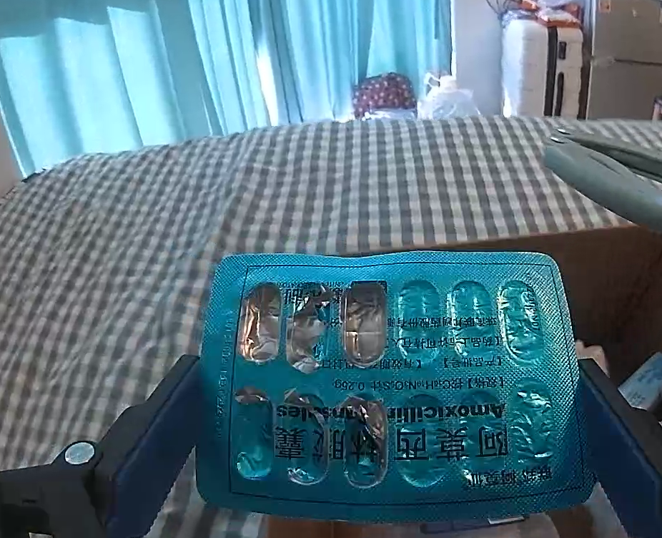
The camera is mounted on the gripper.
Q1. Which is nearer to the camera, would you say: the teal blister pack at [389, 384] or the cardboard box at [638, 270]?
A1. The teal blister pack

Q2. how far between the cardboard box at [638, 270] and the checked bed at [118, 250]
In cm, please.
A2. 45.3 centimetres

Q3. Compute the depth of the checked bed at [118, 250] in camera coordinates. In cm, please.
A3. 42.2 centimetres

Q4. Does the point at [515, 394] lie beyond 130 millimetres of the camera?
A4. No

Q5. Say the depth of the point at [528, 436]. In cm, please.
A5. 8.8 centimetres

